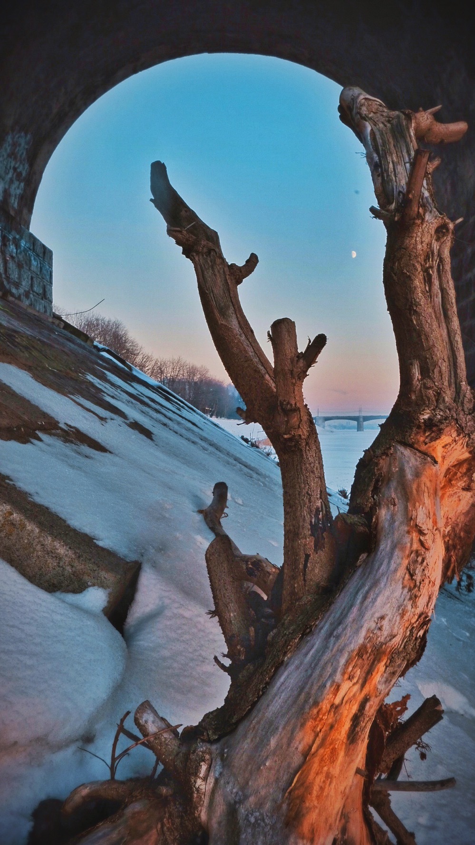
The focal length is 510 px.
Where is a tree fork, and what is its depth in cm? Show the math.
Location: (262, 391)
Opposite edges: (160, 162), (333, 580)
Apparent size = √((333 - 160)² + (580 - 162)²) = 452 px
Actual size ≈ 102.8 cm
Depth = focal length × actual size / apparent size = 510 × 102.8 / 452 = 116.0 cm
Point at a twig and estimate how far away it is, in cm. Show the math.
Location: (412, 785)
Opposite edges: (372, 787), (456, 784)
Apparent size = √((456 - 372)² + (787 - 784)²) = 84 px
Actual size ≈ 15.7 cm
Depth = focal length × actual size / apparent size = 510 × 15.7 / 84 = 95.3 cm
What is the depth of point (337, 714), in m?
0.871
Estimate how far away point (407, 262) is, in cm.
125.0
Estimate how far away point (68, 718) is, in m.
0.922
